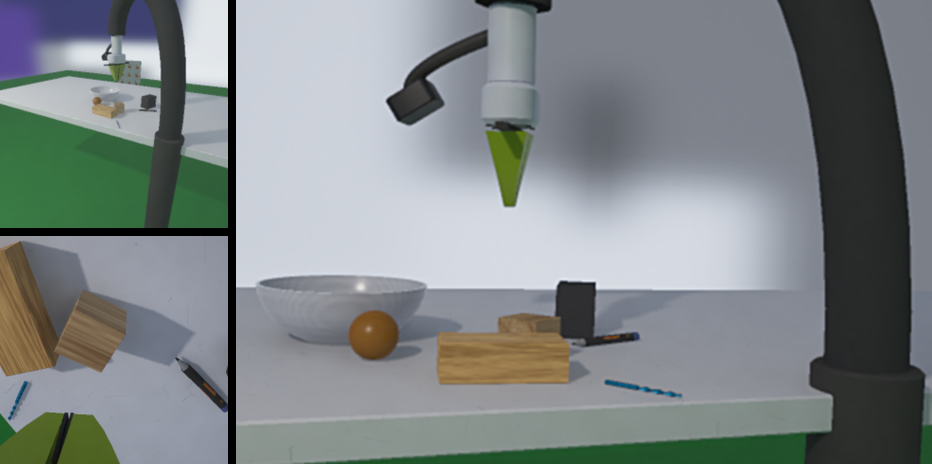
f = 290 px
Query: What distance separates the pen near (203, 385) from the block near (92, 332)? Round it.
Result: 13 centimetres
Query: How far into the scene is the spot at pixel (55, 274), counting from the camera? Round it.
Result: 22 centimetres
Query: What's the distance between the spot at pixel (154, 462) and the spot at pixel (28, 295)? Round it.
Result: 26 centimetres
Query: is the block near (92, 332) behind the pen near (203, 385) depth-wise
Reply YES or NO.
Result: NO
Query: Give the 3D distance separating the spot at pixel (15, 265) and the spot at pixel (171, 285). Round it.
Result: 12 centimetres
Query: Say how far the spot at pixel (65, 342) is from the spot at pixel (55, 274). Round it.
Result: 6 centimetres
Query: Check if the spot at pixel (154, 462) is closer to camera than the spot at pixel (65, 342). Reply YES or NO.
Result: NO
